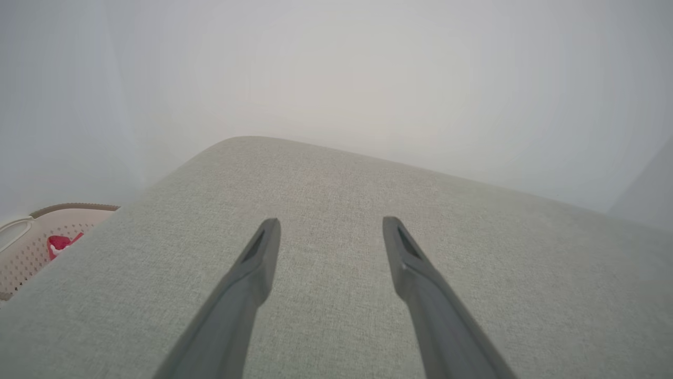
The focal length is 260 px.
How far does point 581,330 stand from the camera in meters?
0.22

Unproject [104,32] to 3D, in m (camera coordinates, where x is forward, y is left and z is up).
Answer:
(0.576, 0.541, 0.357)

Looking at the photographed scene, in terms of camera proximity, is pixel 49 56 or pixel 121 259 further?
pixel 49 56

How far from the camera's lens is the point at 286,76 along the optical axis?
59.4 cm

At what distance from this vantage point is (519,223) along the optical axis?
0.33 meters

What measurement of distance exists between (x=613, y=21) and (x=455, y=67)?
308 mm

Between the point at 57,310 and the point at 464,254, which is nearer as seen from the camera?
the point at 57,310

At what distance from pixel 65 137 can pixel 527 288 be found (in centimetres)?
90.4

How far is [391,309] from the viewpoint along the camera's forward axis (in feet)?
0.74

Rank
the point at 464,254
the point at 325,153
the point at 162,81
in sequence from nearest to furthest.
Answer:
the point at 464,254
the point at 325,153
the point at 162,81

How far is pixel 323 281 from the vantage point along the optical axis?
0.24m

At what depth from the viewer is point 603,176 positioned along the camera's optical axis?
2.101 ft

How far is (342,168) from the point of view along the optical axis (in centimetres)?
41.5

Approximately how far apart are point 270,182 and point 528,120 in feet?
1.98

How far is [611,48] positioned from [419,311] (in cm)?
75.2

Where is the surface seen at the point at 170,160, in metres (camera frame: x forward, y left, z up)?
(0.765, 0.490, 0.070)

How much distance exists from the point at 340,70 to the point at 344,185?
324mm

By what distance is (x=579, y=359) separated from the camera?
20.4 centimetres

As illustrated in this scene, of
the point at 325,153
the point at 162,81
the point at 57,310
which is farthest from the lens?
the point at 162,81

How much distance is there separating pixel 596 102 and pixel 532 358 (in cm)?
63.9

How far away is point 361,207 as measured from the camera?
1.087 feet

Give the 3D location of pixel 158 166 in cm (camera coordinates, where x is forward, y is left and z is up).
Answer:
(78.3, 54.0, 5.2)

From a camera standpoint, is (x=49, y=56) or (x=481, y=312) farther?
(x=49, y=56)
